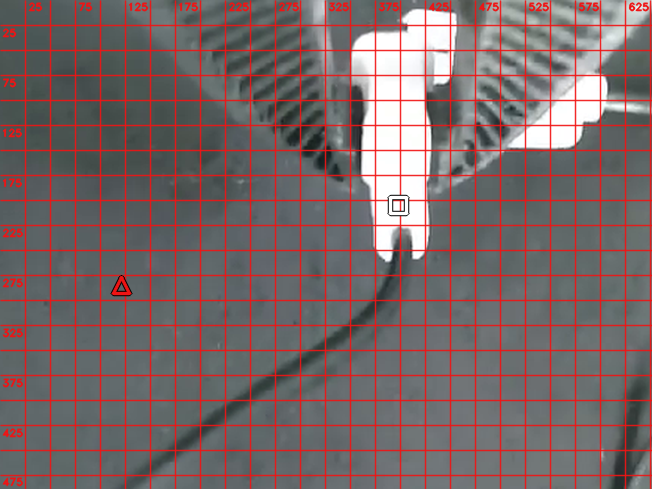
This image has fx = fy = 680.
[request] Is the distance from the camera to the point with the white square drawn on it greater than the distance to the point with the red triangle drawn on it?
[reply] No
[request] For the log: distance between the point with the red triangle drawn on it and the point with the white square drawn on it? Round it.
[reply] 4 inches
